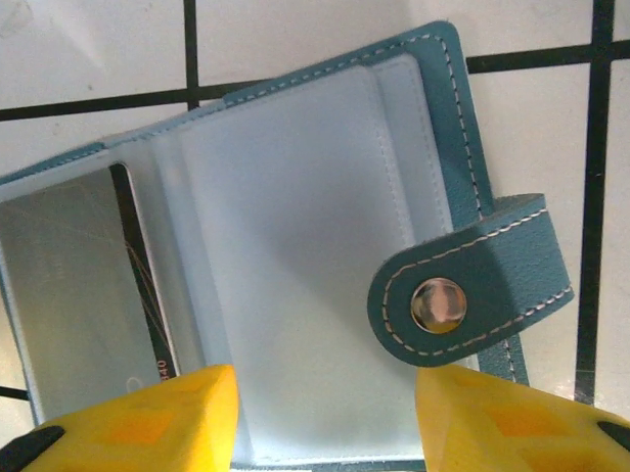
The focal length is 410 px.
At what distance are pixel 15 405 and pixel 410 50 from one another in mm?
178

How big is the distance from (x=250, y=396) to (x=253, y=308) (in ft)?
0.081

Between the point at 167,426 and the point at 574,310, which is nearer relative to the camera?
the point at 167,426

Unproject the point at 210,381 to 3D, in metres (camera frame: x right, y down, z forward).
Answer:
(-0.021, 0.029, 0.081)

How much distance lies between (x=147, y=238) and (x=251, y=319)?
3.6cm

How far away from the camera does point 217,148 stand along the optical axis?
102 mm

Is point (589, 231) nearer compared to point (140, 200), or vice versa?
point (589, 231)

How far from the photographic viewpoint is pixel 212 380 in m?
0.082

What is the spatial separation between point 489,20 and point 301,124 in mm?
48

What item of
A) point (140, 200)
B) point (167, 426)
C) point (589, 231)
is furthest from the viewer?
point (140, 200)

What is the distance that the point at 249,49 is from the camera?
0.108 metres

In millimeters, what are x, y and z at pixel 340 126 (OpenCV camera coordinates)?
(6, -26, 94)

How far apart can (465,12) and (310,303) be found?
77mm

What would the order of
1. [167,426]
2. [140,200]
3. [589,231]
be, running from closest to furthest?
[167,426]
[589,231]
[140,200]

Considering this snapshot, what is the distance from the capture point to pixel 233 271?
0.339 feet

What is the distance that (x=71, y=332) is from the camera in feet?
0.400

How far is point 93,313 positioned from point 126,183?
40mm

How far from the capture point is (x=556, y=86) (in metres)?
0.087

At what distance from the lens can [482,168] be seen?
0.088 metres

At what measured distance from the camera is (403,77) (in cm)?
8.9

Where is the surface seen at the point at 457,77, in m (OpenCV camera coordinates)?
(0.031, -0.034, 0.087)

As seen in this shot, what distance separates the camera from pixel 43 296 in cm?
12.3
